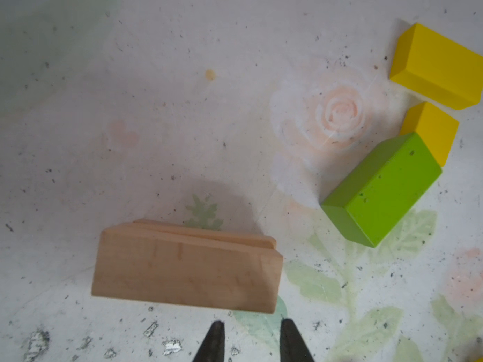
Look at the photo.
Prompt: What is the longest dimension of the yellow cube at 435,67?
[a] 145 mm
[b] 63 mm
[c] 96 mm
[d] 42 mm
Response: b

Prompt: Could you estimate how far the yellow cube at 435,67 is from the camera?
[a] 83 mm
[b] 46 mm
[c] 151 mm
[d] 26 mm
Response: c

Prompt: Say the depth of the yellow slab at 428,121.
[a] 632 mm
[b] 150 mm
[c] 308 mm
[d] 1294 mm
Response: b

